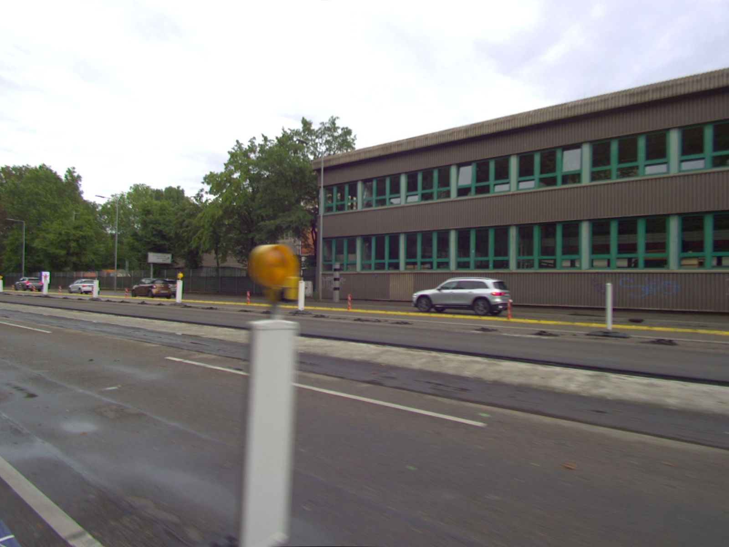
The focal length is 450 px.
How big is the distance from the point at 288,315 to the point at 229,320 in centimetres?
169

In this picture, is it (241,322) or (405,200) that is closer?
(241,322)

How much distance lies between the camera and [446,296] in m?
21.4

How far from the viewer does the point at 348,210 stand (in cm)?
3299

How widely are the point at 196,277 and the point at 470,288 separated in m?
32.3

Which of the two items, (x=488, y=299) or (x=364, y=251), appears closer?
(x=488, y=299)

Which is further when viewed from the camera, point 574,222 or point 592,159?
point 574,222

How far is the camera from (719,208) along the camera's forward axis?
2109 centimetres

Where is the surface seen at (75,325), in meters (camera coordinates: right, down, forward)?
(-7.13, 1.24, 10.69)

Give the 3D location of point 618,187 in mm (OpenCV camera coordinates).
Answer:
(12324, -4083, 23170)

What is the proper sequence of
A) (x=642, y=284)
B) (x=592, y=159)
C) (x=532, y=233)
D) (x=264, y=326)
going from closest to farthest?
(x=264, y=326)
(x=642, y=284)
(x=592, y=159)
(x=532, y=233)

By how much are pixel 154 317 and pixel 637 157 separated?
27691 mm

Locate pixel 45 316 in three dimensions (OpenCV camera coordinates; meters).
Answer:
(-9.48, 1.24, 12.81)

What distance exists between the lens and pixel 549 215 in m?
25.1

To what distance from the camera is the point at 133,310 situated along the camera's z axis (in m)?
15.6

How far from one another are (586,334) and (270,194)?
98.9 feet

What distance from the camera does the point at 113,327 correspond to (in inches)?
416

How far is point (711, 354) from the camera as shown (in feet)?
25.6

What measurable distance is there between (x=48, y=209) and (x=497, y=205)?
77.8 meters

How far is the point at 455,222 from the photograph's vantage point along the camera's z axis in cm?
2811

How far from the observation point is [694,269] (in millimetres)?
21426

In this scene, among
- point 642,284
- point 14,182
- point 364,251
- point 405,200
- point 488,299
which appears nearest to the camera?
point 488,299

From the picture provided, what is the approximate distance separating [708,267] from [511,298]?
1105cm
